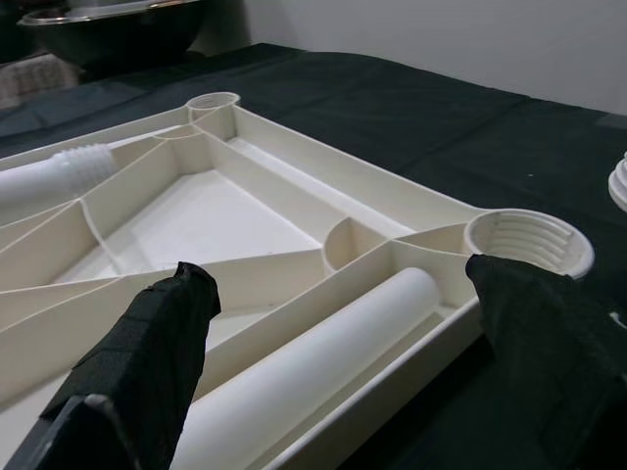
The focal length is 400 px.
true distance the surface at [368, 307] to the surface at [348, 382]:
3.6 cm
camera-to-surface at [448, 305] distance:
18.0 cm
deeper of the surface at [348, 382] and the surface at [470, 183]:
the surface at [470, 183]
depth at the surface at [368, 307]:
16.9 cm
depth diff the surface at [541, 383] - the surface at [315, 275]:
-12.7 cm
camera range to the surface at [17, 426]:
15.9 cm
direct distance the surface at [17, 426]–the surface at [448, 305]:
18.7 cm
